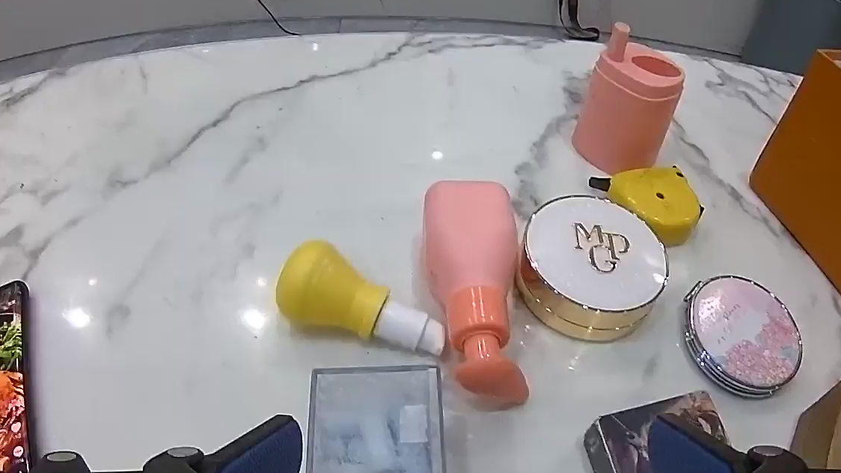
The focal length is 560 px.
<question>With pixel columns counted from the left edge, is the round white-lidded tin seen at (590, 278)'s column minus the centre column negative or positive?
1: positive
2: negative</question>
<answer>1</answer>
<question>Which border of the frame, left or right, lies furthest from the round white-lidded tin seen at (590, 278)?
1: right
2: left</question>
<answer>2</answer>
